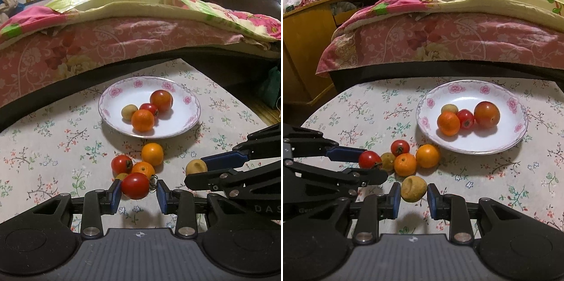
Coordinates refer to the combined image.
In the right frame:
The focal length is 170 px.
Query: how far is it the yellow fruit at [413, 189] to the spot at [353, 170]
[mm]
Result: around 60 millimetres
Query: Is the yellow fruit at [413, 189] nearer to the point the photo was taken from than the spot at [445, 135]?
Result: yes
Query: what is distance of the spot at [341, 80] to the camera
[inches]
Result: around 18.5 inches
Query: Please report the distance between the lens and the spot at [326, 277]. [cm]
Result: around 3.0 centimetres
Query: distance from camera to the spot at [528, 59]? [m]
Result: around 0.273 metres
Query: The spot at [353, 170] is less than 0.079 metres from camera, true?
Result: no
